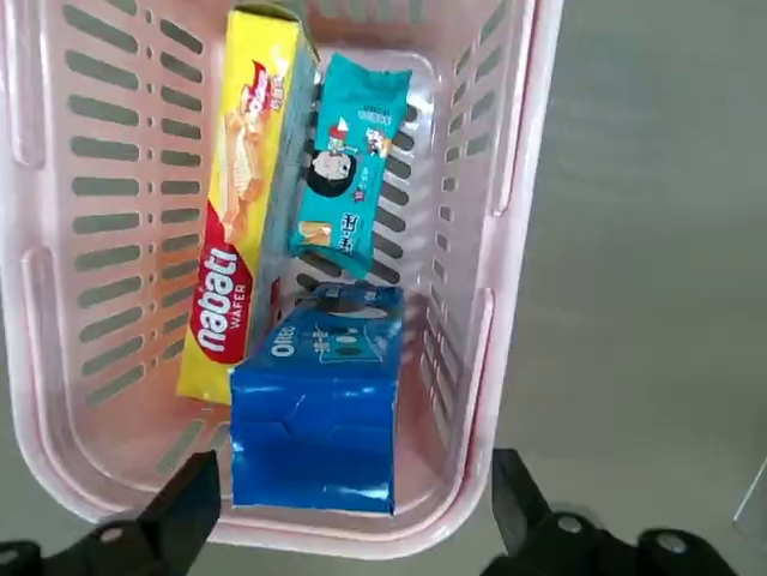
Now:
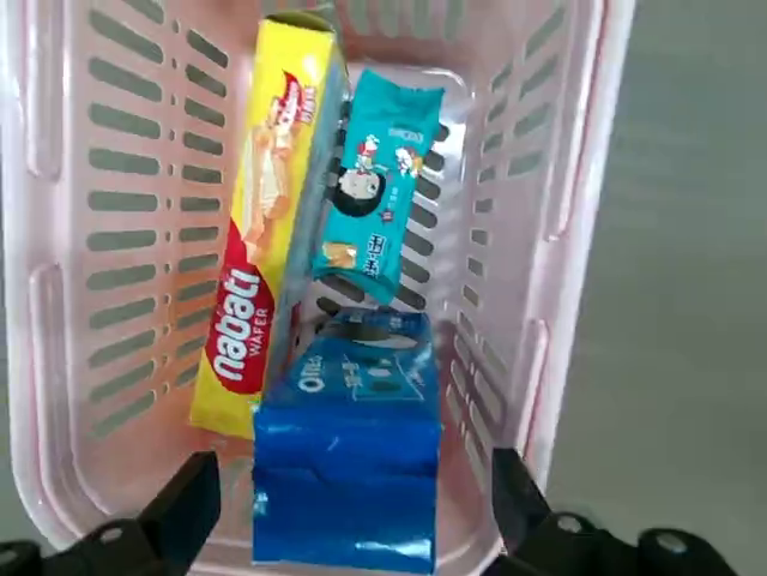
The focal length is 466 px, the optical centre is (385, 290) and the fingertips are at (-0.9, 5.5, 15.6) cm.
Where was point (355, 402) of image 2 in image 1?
[321, 364]
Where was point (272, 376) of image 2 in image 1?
[253, 346]
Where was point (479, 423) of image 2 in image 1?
[444, 386]
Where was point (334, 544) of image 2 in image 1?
[305, 489]
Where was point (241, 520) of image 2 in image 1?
[224, 479]
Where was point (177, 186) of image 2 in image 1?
[158, 170]
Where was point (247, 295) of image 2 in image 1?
[226, 272]
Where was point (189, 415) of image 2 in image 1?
[177, 385]
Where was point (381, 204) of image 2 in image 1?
[353, 184]
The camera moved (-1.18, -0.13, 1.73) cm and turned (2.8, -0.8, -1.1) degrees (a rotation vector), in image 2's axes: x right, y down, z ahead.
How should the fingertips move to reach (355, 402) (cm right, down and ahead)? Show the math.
Same point in image 1: (321, 364)
Lens distortion: small
Without the rotation = (321, 364) rotated by (-2.8, 0.8, 1.1) degrees = (325, 386)
Disparity in x = 325 − 355 = -30 px
Pixels from centre = 325 − 385 = -60 px
Depth = (focal length × move right − pixels from centre × move ahead) / disparity = (466 × (-1.18) − (-60) × 1.73) / (-30) = (-549.88 − (-103.8)) / (-30) = -446.08 / (-30) = 14.9 cm
Right of the camera = (x − centre x) × depth / focal length = (355 − 385) × 14.9 / 466 = -1.0 cm
Down from the camera = (y − centre y) × depth / focal length = (402 − 290) × 14.9 / 466 = 3.6 cm
From the fingertips = (right, down, depth) − fingertips = (-1.0, 3.6, 14.9) − (-0.9, 5.5, 15.6) = (-0.1, -1.9, -0.7) cm
Between the fingers? no
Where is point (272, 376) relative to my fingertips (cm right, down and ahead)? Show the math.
Same point in image 1: (253, 346)
Lens distortion: small
Without the rotation = (253, 346) rotated by (-2.8, 0.8, 1.1) degrees = (258, 366)
Disparity in x = 258 − 272 = -14 px
Pixels from centre = 258 − 385 = -127 px
Depth = (focal length × move right − pixels from centre × move ahead) / disparity = (466 × (-1.18) − (-127) × 1.73) / (-14) = (-549.88 − (-219.71)) / (-14) = -330.17 / (-14) = 23.6 cm
Right of the camera = (x − centre x) × depth / focal length = (272 − 385) × 23.6 / 466 = -5.7 cm
Down from the camera = (y − centre y) × depth / focal length = (376 − 290) × 23.6 / 466 = 4.4 cm
From the fingertips = (right, down, depth) − fingertips = (-5.7, 4.4, 23.6) − (-0.9, 5.5, 15.6) = (-4.8, -1.1, 8.0) cm
Between the fingers? no
